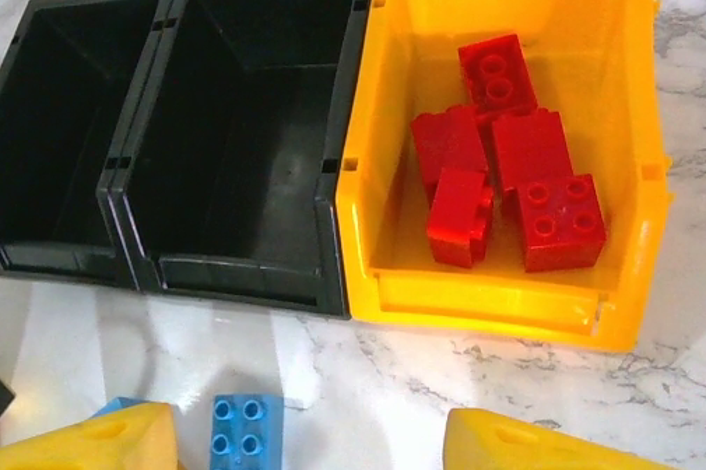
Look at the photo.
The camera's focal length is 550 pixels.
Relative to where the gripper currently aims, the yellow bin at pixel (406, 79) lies 5.0 centimeters to the right and 1.9 centimeters up.
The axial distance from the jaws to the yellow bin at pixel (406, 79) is 23.2 centimeters.
